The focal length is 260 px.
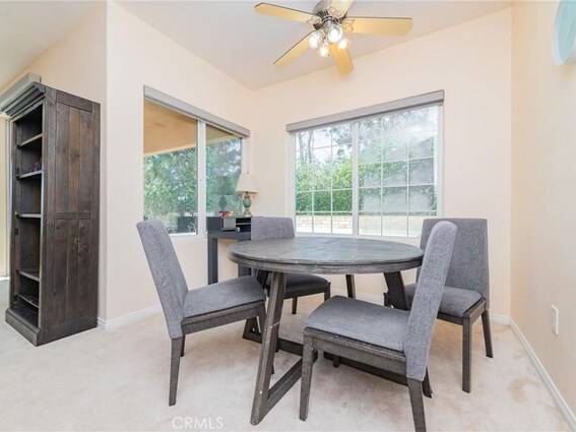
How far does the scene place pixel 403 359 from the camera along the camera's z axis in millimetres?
964

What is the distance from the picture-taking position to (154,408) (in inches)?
49.2

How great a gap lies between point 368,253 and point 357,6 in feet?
6.82

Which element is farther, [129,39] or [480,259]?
[129,39]

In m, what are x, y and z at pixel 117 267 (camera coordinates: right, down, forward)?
(-1.41, 0.43, 2.17)

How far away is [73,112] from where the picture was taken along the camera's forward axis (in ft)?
6.67

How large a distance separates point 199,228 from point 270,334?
2.02 m

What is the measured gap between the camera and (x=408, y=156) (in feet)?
8.63

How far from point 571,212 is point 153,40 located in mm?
3309

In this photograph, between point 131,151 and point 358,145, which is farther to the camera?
point 358,145

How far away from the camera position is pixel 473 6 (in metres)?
2.11

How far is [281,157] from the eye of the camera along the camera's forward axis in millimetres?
3408

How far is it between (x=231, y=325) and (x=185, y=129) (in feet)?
6.95

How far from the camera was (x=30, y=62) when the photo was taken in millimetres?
3054

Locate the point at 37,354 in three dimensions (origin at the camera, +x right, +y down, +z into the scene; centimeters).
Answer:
(-167, 92, 175)

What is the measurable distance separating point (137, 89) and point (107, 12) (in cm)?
58

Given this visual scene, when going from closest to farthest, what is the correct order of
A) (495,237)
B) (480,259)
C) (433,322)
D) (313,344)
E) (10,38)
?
(433,322)
(313,344)
(480,259)
(495,237)
(10,38)

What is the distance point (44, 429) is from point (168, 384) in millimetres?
493

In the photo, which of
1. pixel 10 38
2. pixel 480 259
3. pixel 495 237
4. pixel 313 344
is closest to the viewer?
pixel 313 344

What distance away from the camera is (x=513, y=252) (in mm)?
2087

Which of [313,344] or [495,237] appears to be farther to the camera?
[495,237]

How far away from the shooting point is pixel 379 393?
135cm

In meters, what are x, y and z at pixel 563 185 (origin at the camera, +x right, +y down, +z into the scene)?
(1.43, -0.16, 1.32)
